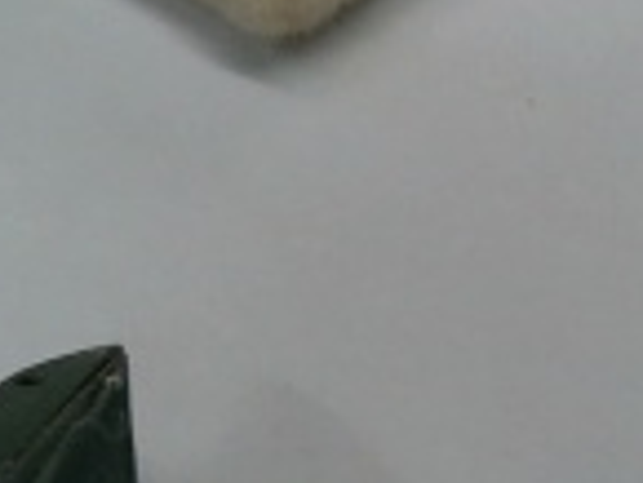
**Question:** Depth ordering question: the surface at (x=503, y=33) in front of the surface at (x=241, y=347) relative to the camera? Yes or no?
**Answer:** No.

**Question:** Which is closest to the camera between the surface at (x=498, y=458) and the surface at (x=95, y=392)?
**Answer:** The surface at (x=95, y=392).

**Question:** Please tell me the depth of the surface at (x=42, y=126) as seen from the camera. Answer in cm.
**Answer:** Approx. 14.2 cm.

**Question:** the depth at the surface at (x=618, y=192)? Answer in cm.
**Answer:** Approx. 12.6 cm.

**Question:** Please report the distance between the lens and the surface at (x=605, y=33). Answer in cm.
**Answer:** Approx. 14.2 cm.

